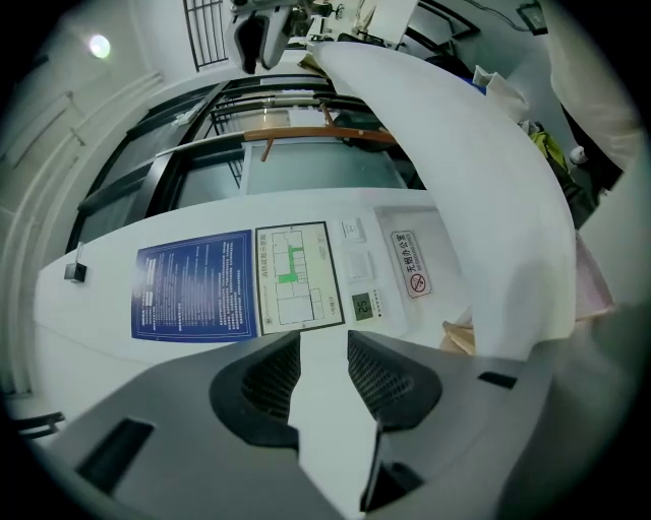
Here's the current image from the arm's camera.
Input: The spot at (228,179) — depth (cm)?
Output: I'd estimate 100.0 cm.
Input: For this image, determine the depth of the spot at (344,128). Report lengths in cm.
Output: I'd say 44.4 cm.
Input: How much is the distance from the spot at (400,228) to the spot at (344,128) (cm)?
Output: approx 41.9 cm
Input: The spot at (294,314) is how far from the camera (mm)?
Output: 366 mm.
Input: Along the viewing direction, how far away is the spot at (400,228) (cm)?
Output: I'd say 54.0 cm.
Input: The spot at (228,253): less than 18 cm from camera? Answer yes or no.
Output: no
